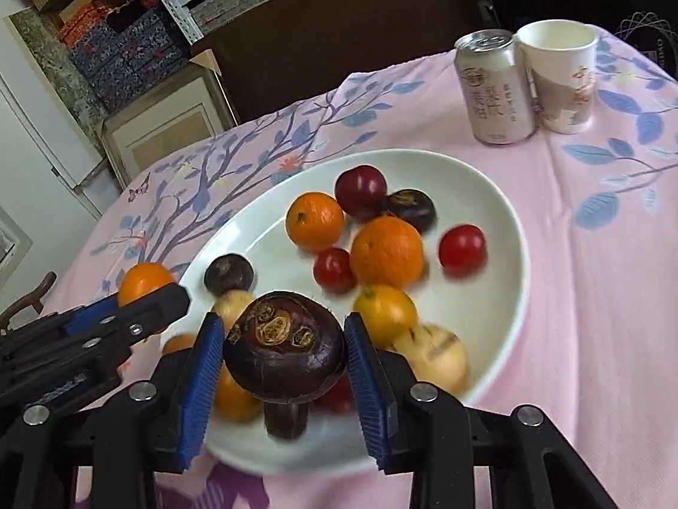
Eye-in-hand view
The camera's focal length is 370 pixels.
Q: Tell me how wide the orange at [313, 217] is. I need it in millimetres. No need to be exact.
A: 42
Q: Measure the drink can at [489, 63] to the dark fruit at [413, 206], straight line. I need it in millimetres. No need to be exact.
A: 134
